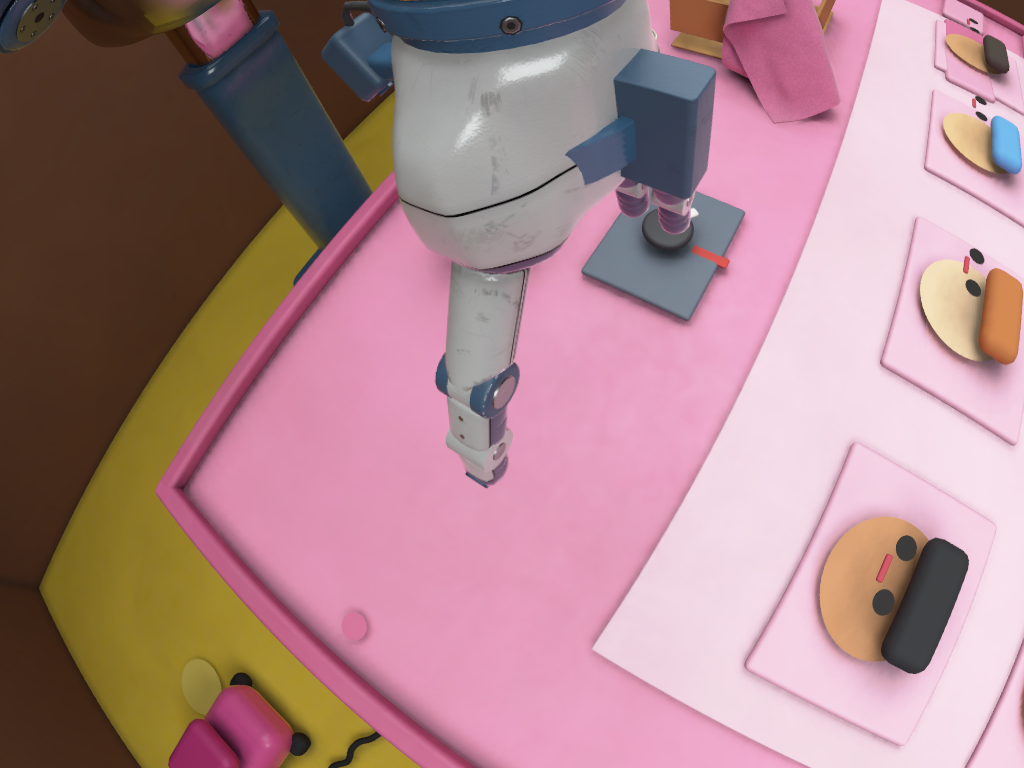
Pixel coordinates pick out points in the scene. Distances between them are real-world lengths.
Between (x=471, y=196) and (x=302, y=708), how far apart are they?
1.346 meters

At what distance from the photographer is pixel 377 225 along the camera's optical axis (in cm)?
51.3

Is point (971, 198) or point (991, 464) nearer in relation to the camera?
point (991, 464)

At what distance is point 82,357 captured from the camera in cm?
129.1

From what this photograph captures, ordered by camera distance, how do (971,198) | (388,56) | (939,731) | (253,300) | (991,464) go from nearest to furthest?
(388,56)
(939,731)
(991,464)
(971,198)
(253,300)

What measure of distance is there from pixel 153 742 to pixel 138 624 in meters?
0.373

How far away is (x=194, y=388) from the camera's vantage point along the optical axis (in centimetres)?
149.3

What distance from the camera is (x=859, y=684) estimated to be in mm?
260

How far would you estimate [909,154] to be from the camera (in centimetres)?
41.5

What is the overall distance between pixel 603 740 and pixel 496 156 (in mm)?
352

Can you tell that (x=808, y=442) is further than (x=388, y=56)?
Yes

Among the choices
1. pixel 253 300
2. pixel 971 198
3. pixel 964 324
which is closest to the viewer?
pixel 964 324

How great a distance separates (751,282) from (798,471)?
0.162 m

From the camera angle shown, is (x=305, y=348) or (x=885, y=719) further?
(x=305, y=348)

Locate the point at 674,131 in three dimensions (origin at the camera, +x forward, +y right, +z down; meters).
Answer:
(0.099, 0.034, -0.053)

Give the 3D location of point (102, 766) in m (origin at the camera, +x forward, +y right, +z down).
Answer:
(0.904, -1.177, 1.100)

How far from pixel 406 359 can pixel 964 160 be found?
62.7 centimetres

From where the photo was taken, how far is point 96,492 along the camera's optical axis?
4.712 ft

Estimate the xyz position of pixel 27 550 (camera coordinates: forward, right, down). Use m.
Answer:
(1.273, -1.750, 0.602)

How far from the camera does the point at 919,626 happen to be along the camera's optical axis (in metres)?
0.236

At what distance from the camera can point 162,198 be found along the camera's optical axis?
1.318 meters

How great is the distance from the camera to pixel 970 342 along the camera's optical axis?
0.319 meters
